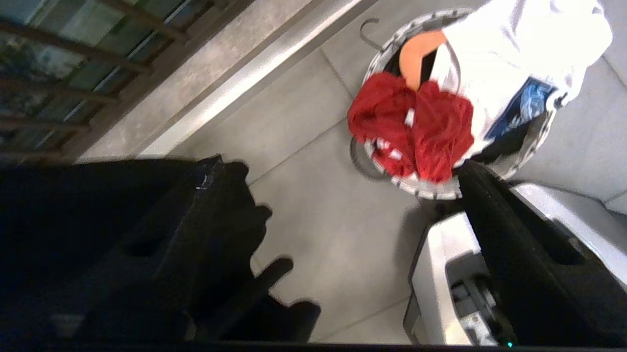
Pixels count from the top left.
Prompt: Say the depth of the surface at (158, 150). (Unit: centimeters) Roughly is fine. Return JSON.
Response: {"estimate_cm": 100}

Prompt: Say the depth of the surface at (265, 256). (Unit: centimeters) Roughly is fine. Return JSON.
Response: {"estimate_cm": 115}

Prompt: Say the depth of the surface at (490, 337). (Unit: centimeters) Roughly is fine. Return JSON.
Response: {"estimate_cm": 78}

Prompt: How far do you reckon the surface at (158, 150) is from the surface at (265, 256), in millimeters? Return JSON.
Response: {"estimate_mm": 512}

